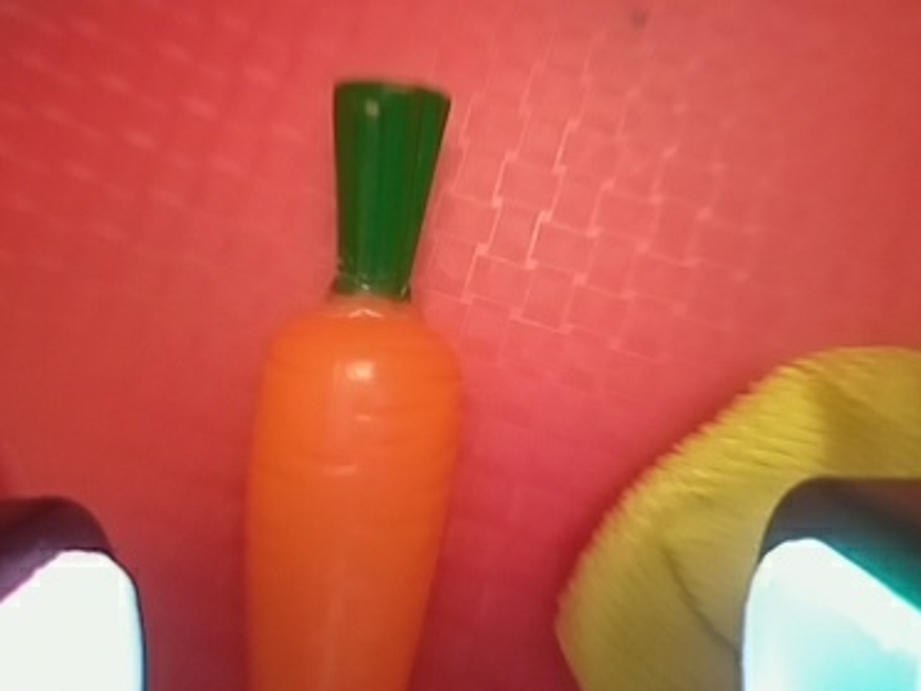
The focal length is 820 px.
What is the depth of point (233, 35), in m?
0.139
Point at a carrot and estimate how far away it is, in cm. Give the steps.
Pixel: (360, 399)
Edge pixels: (254, 452), (451, 475)
Size in pixels = √((451 − 254)² + (475 − 452)²) = 198 px
Real size ≈ 2.7 cm
Depth = focal length × real size ÷ size in pixels = 820 × 2.7 ÷ 198 = 11.2 cm
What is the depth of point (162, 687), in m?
0.128
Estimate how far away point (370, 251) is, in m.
0.114
